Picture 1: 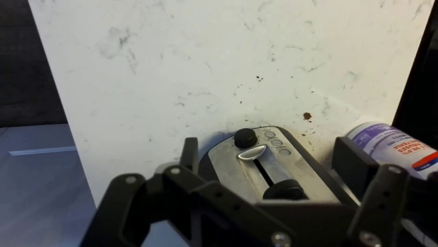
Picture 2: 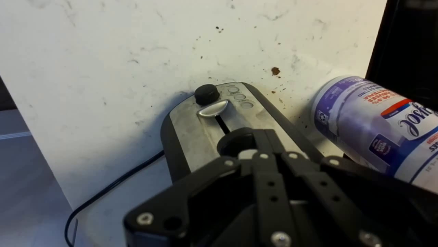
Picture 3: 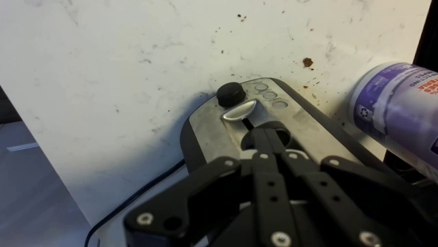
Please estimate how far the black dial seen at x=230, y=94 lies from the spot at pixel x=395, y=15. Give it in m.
0.240 metres

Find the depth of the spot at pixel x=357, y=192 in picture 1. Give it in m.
0.135 metres

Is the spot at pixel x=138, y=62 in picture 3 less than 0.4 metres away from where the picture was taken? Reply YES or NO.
YES

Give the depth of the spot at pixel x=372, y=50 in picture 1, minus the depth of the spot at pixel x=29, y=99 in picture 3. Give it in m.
0.112 metres

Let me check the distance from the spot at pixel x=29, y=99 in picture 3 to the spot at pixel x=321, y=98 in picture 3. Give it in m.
0.333 metres

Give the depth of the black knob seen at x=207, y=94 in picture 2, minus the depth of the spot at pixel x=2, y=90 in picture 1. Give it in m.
-0.782 metres

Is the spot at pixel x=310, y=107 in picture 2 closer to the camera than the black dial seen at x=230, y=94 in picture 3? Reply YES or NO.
NO

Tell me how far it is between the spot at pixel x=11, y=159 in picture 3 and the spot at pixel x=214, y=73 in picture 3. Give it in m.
0.947 metres

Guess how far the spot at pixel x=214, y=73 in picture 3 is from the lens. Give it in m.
0.279 metres

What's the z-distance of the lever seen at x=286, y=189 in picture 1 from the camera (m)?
0.215 metres

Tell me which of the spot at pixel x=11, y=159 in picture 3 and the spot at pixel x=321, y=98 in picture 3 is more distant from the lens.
the spot at pixel x=11, y=159 in picture 3

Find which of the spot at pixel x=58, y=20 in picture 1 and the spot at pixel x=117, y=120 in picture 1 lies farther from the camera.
the spot at pixel x=117, y=120 in picture 1

